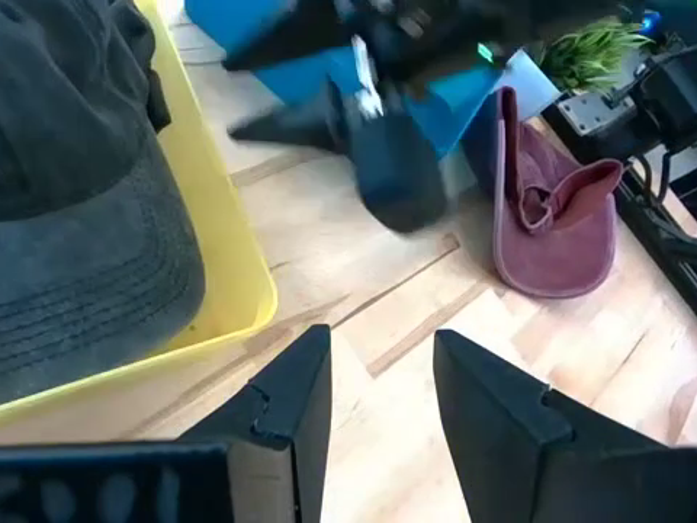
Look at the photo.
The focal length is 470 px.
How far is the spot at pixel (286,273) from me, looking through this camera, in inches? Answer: Approx. 12.4 inches.
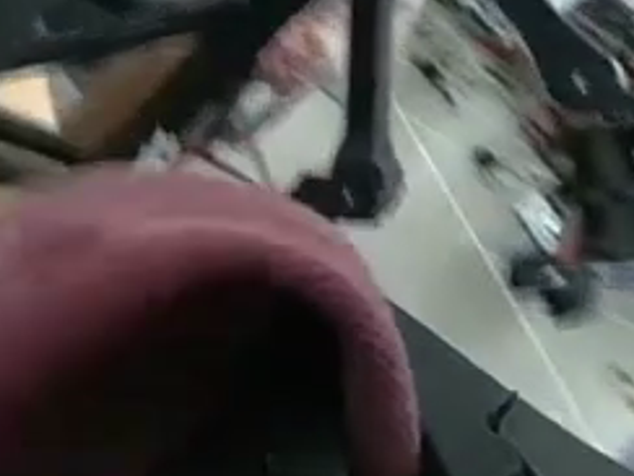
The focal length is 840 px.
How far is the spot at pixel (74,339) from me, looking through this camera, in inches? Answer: Approx. 3.3 inches.
